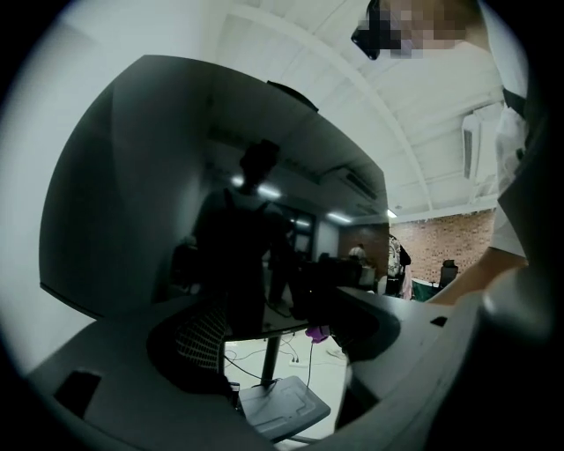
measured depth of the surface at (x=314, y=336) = 32cm
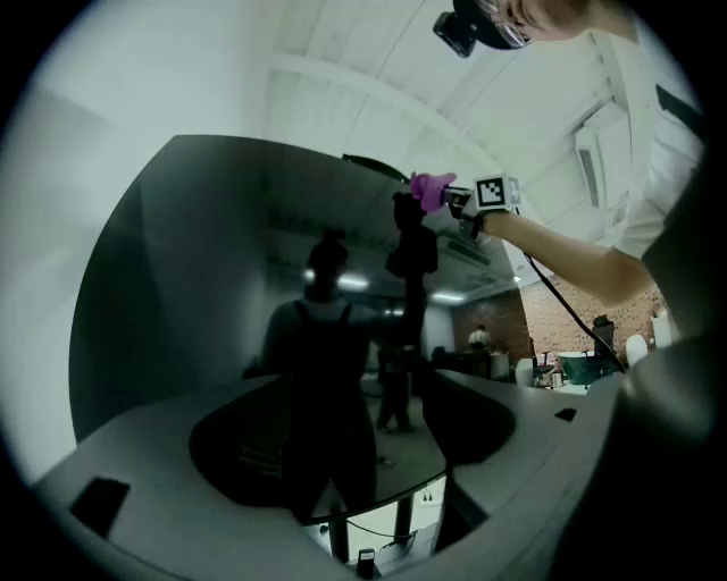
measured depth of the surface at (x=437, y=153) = 129cm
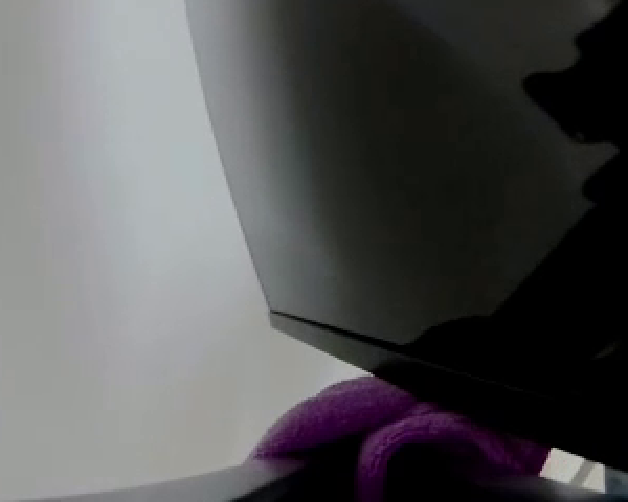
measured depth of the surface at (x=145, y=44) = 32cm
